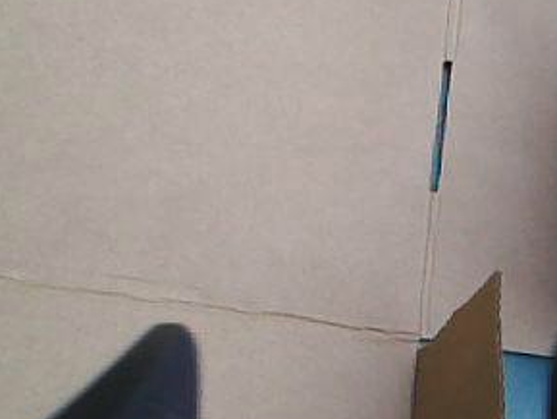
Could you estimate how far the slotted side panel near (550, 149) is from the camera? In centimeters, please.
39.6 cm.
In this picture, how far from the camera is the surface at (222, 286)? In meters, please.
0.381 m.
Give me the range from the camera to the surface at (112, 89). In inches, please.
15.8 in.
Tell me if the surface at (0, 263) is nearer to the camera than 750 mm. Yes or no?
Yes.
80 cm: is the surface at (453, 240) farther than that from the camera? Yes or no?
No.
